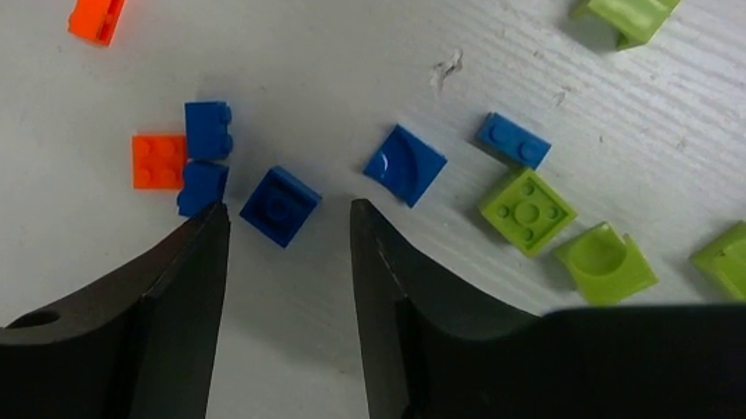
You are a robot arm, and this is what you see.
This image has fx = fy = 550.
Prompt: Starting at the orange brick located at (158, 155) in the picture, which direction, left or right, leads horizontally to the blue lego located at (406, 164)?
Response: Right

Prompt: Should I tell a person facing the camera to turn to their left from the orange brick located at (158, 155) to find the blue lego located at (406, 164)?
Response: Yes

